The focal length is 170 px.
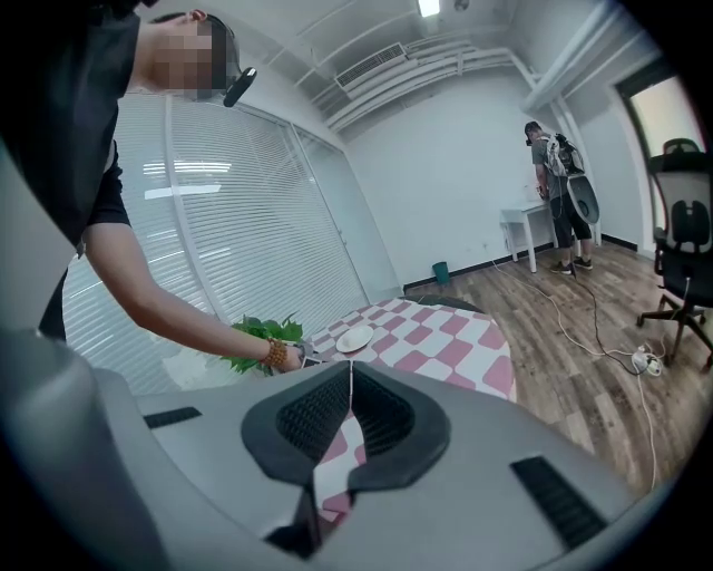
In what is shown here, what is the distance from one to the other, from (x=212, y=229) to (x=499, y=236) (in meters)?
2.739

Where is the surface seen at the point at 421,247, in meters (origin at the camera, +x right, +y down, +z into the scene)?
(0.854, -0.475, 2.148)

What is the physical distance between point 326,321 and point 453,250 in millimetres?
1915

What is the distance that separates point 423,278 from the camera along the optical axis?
7.466 feet

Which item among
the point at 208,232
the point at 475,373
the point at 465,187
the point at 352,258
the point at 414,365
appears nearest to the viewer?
the point at 475,373

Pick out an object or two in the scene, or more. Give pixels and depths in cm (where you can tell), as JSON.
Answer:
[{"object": "office chair", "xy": [683, 258]}, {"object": "standing person", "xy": [562, 201]}, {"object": "plate", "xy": [354, 339], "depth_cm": 53.0}, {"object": "table", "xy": [457, 334], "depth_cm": 35.6}]

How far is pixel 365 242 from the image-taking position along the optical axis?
1.728 meters

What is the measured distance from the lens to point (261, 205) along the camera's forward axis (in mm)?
767

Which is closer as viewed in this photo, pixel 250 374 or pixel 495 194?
pixel 250 374

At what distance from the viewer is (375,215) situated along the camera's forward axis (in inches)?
85.81

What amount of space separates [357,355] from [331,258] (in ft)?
2.748

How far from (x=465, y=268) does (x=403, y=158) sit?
5.430ft

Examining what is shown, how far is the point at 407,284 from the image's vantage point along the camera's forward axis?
237.3cm

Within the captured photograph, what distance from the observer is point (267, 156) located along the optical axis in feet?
2.798

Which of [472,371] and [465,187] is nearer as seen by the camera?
[472,371]

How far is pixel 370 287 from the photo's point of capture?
1.549 metres

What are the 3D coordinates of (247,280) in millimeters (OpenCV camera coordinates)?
(-466, -8, 637)

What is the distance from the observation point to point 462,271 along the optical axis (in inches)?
81.06
